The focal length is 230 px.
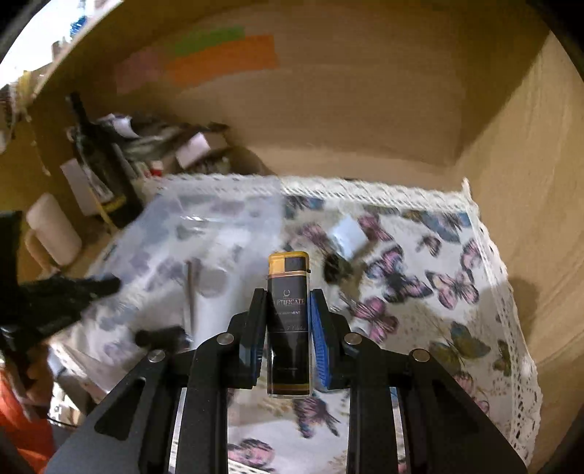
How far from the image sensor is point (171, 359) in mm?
69

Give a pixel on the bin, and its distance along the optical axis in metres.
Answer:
(204, 233), 0.312 metres

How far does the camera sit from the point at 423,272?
0.756ft

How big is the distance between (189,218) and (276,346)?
29.5 cm

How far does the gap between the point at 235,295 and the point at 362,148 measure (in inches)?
12.47

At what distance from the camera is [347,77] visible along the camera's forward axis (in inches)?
10.72

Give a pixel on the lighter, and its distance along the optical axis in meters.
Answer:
(288, 321), 0.106 meters

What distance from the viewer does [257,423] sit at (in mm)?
142

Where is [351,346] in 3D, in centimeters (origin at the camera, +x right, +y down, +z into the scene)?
(2.4, 3.8, 7.3)

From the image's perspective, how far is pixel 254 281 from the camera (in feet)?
0.812

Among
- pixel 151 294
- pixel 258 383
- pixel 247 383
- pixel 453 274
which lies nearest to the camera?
pixel 247 383

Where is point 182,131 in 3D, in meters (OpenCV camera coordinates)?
(-0.197, -0.210, 0.359)

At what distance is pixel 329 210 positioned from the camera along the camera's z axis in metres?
0.323

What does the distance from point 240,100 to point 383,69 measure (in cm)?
24.7

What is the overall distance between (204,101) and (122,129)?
0.161m

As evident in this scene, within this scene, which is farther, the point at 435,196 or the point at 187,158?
the point at 187,158

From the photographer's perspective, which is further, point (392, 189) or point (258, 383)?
point (392, 189)

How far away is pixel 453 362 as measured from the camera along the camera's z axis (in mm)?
148

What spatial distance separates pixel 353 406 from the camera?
0.168ft
